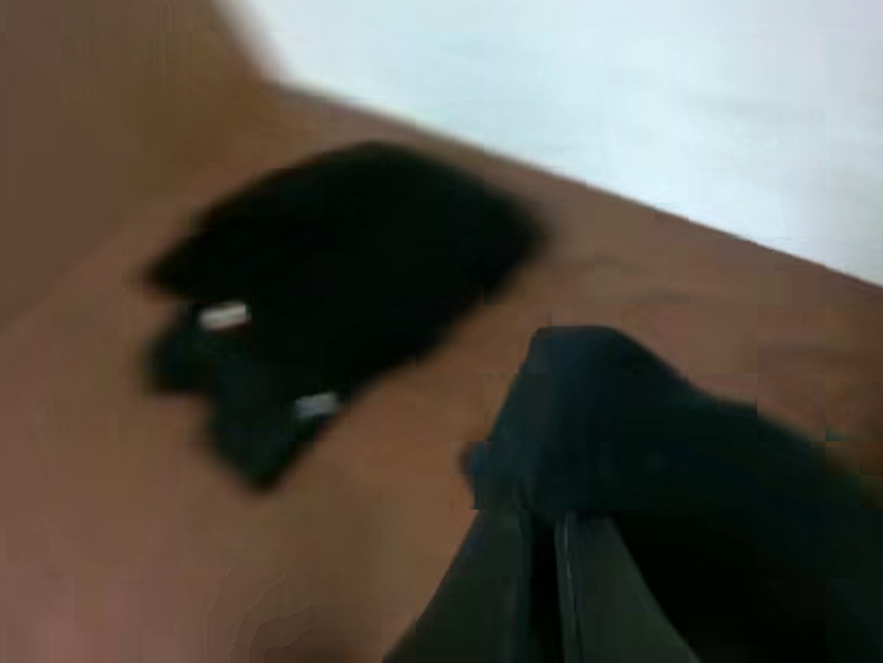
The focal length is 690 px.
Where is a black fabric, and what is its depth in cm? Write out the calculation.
Position in the image: (370, 239)
Edges: (194, 391), (445, 165)
Size in pixels = √((445 - 194)² + (391 - 165)²) = 338 px
Actual size ≈ 31.8 cm
Distance from the camera = focal length × actual size / size in pixels = 690 × 31.8 / 338 = 64.9 cm
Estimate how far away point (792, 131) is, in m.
0.501
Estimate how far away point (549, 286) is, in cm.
63.9
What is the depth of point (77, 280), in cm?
77.7
